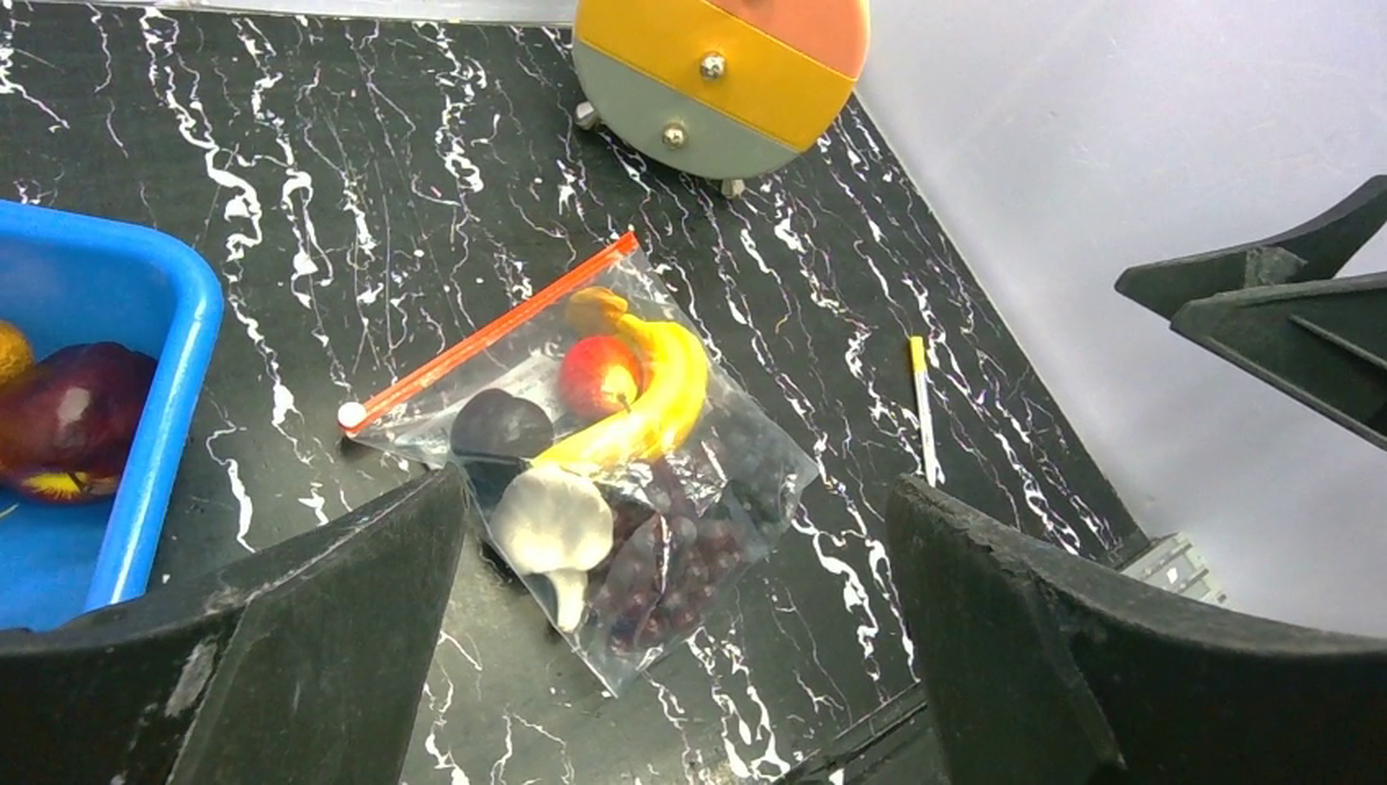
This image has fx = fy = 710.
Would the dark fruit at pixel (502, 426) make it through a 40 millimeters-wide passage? no
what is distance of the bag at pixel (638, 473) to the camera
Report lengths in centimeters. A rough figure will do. 45
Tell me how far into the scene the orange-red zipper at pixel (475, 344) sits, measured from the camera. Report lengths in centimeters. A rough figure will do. 50
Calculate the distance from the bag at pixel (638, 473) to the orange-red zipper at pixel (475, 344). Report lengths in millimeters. 154
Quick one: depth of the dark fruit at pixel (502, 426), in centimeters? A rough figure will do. 45
